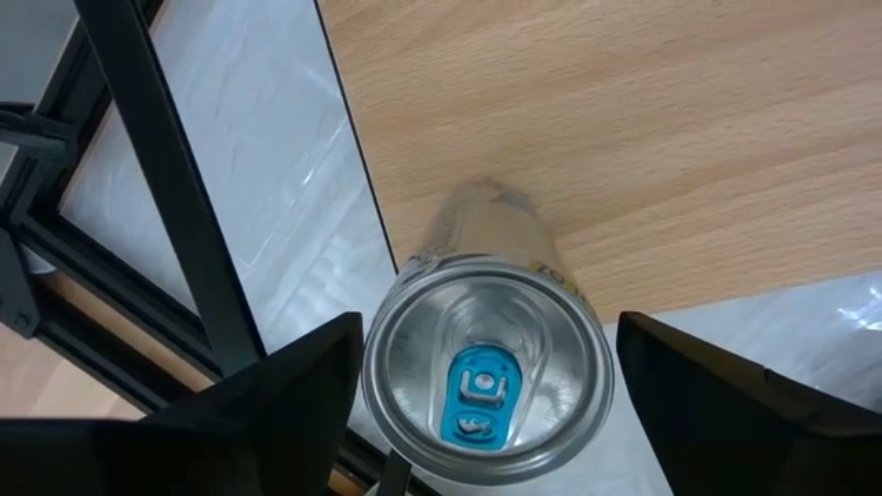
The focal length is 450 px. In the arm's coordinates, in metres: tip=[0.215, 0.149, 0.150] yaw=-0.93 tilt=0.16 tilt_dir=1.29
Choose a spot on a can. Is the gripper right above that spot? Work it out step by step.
Can: at (488, 371)
Going straight down, the gripper lands at: (486, 330)
Error right in the image ≈ 0.001 m
Error up in the image ≈ -0.005 m
Image right, in the arm's axes = (cos(yaw), sin(yaw)) = (cos(-0.93), sin(-0.93)) = (0.598, -0.802)
Image up, in the arm's axes = (-sin(yaw), cos(yaw)) = (0.802, 0.598)
Move = error right × image right + error up × image up = 0.001 × (0.598, -0.802) + (-0.005) × (0.802, 0.598) = (-0.003, -0.004) m
Target = tip + move = (0.215, 0.149) + (-0.003, -0.004) = (0.212, 0.145) m
Length of the move = √((-0.003)² + (-0.004)²) = 0.005 m
Lined up (within 0.02 m)? 0.005 < 0.02, so yes
